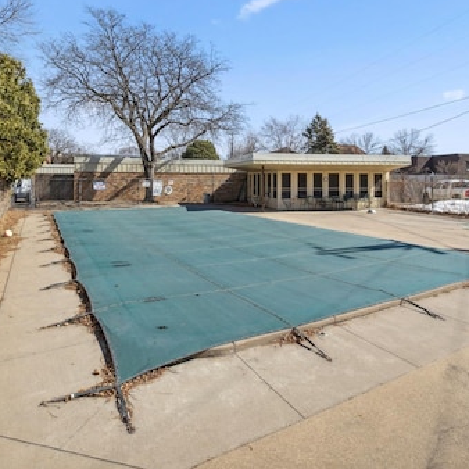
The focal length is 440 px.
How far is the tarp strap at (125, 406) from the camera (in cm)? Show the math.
Edge pixels: (116, 385), (131, 433)
Real span ~ 39.1 cm
Apparent span = sqrt((131 - 116)**2 + (433 - 385)**2) = 50 px
Depth = focal length * real span / apparent span = 440 * 39.1 / 50 = 344.1 cm
